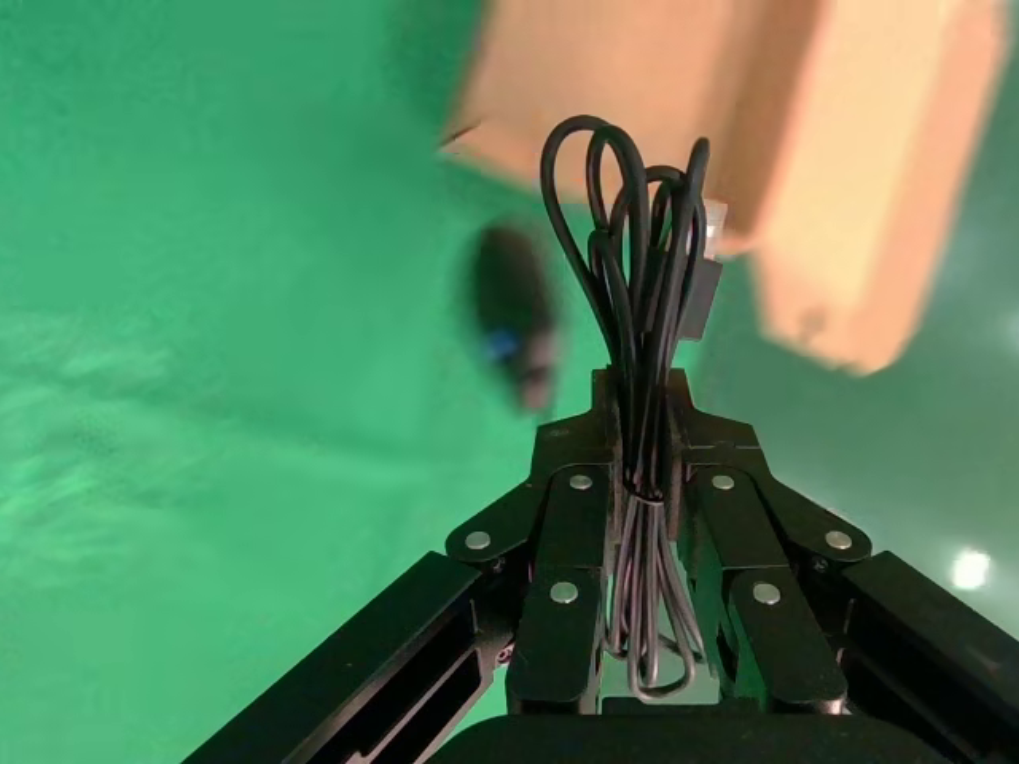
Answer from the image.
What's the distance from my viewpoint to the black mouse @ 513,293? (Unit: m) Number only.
0.39
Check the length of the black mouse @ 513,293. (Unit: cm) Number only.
10
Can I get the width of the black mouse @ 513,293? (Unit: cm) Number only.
5
